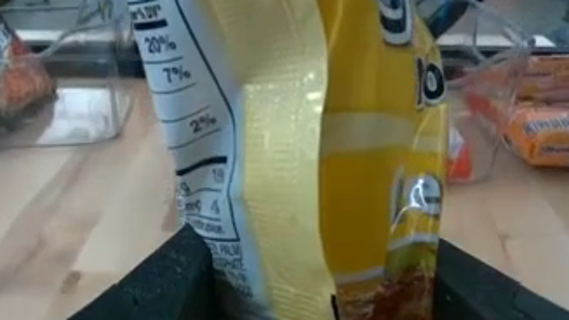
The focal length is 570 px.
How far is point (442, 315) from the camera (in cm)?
7.6
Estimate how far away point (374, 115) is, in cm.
6.8
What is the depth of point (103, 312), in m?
0.068
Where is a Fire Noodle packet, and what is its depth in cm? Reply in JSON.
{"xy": [289, 53], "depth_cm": 6.5}
